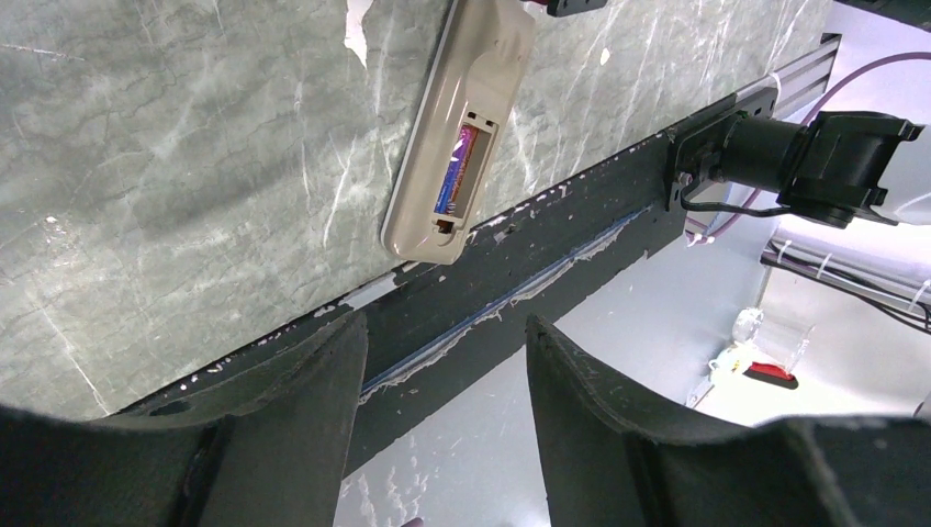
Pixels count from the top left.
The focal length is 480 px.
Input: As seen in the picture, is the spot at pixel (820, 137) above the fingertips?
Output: yes
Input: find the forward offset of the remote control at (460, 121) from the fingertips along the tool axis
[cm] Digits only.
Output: 10.9
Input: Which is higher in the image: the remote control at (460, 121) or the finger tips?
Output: the remote control at (460, 121)
